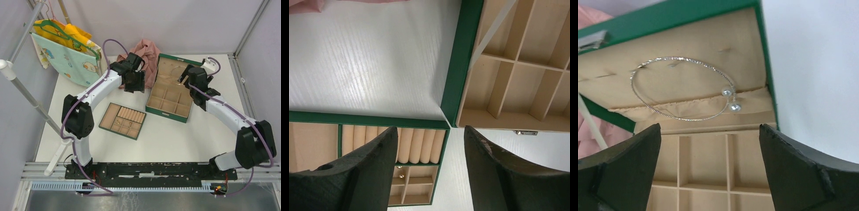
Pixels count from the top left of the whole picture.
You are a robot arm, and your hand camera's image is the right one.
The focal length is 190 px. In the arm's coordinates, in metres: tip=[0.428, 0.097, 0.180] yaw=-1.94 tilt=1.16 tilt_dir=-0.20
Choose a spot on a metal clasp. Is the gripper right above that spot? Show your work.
Metal clasp: at (587, 41)
Where the gripper would land: (748, 140)
Gap right in the picture ≈ -0.065 m
Gap up in the picture ≈ 0.053 m
Picture right, in the arm's axes = (cos(yaw), sin(yaw)) = (cos(-1.94), sin(-1.94)) = (-0.361, -0.933)
Picture up, in the arm's axes = (-sin(yaw), cos(yaw)) = (0.933, -0.361)
Move = gap right × picture right + gap up × picture up = -0.065 × (-0.361, -0.933) + 0.053 × (0.933, -0.361) = (0.073, 0.042) m
Goal = tip + move = (0.428, 0.097) + (0.073, 0.042) = (0.501, 0.139) m
Length of the move = √(0.073² + 0.042²) = 0.084 m
Lined up (within 0.02 m)? 0.084 ≥ 0.02, so no
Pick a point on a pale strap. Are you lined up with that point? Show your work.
Pale strap: at (583, 114)
Where the gripper would land: (748, 140)
Gap right in the picture ≈ -0.173 m
Gap up in the picture ≈ 0.025 m
Picture right, in the arm's axes = (cos(yaw), sin(yaw)) = (cos(-1.94), sin(-1.94)) = (-0.361, -0.933)
Picture up, in the arm's axes = (-sin(yaw), cos(yaw)) = (0.933, -0.361)
Move = gap right × picture right + gap up × picture up = -0.173 × (-0.361, -0.933) + 0.025 × (0.933, -0.361) = (0.086, 0.152) m
Goal = tip + move = (0.428, 0.097) + (0.086, 0.152) = (0.514, 0.249) m
Length of the move = √(0.086² + 0.152²) = 0.175 m
Lined up (within 0.02 m)? 0.175 ≥ 0.02, so no
